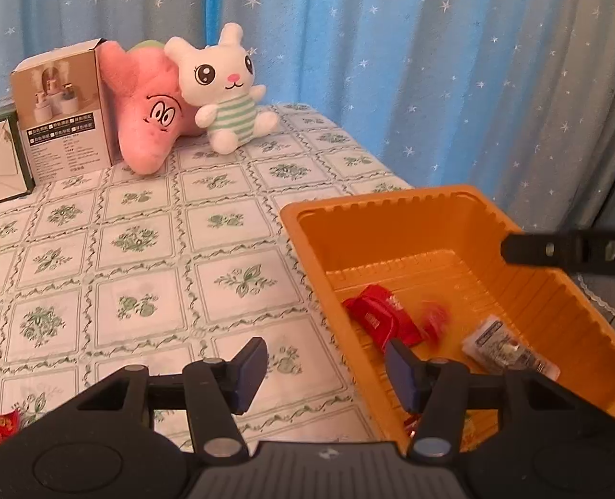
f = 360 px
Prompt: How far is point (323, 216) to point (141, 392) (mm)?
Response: 240 millimeters

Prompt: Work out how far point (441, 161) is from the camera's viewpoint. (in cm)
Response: Estimated at 84 centimeters.

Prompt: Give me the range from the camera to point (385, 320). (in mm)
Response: Somewhere near 263 millimeters.

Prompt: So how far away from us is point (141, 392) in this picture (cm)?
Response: It's roughly 8 centimeters from the lens.

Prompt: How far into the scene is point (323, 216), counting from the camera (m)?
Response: The camera is 0.30 meters from point (323, 216).

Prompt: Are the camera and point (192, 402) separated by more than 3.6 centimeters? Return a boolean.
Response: true

